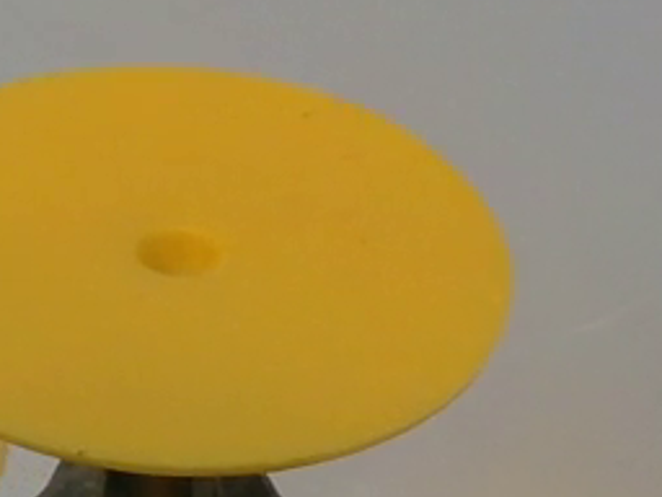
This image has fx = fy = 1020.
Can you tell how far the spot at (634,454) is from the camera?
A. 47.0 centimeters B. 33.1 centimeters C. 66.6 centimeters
A.
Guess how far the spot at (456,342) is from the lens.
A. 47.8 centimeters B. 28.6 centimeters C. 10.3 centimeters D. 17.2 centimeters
C.
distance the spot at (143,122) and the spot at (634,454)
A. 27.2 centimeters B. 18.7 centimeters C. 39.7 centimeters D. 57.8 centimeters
C.
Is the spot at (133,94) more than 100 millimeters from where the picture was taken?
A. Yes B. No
A.
